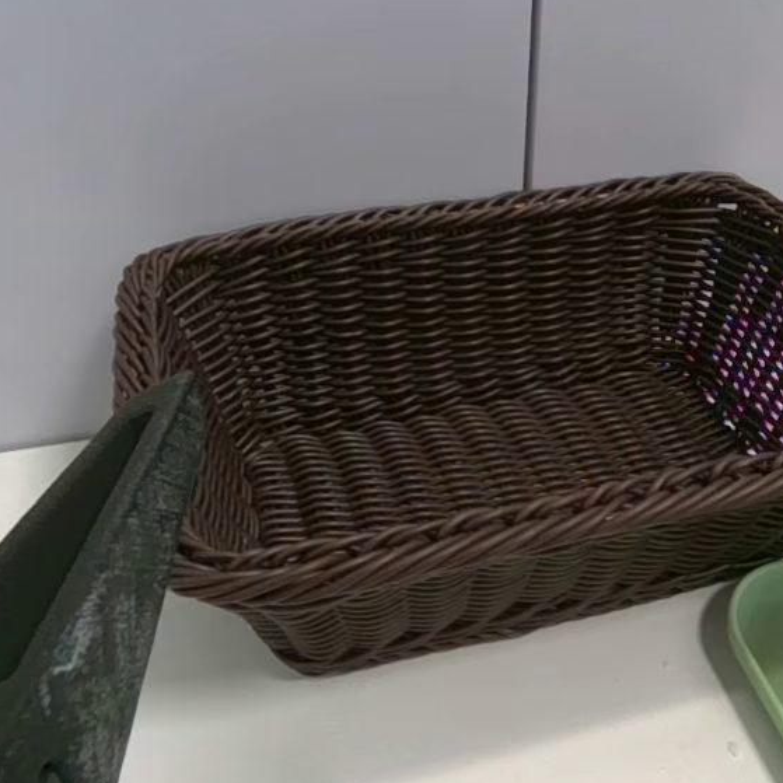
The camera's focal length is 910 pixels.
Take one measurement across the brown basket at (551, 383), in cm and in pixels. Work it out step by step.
Actual size ~ 18.9 cm
Edges: (507, 195), (593, 612)
Apparent size = sqrt((593 - 507)**2 + (612 - 195)**2) = 426 px
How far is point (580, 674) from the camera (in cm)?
34.5
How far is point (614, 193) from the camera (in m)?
0.42
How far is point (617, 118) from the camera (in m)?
0.41
